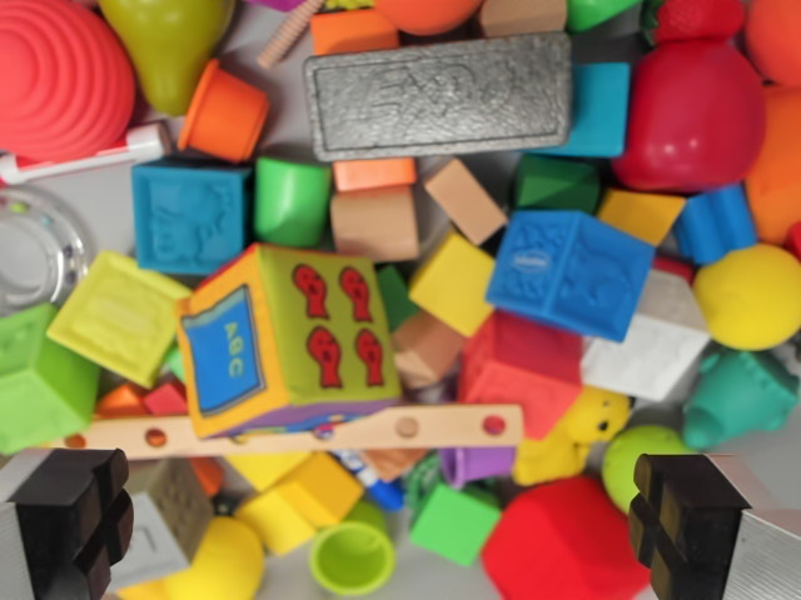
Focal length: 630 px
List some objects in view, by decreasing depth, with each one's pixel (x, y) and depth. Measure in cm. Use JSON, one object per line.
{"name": "green plastic cup", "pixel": [356, 555], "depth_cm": 44.7}
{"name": "yellow rubber block", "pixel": [278, 525], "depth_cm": 42.7}
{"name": "yellow rubber block", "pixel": [263, 471], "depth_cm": 41.2}
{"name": "yellow rubber block", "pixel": [321, 489], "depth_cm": 40.4}
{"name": "yellow ball", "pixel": [228, 564], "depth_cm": 39.6}
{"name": "wooden strip with holes", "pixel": [418, 425], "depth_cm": 37.2}
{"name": "blue rubber block", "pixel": [711, 225], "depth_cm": 35.9}
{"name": "yellow rubber block", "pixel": [452, 285], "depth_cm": 35.5}
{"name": "yellow rubber block", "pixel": [648, 218], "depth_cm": 35.2}
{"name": "yellow ball", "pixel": [749, 299], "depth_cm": 34.9}
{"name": "blue rubber block", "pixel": [190, 216], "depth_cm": 33.3}
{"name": "orange plastic cup", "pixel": [225, 118], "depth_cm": 32.9}
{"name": "green toy pear", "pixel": [169, 44], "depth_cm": 31.3}
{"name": "red toy apple", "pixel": [697, 120], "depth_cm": 31.2}
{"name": "blue rubber block", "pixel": [601, 91], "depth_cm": 31.2}
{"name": "blue rubber block", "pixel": [577, 273], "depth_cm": 30.6}

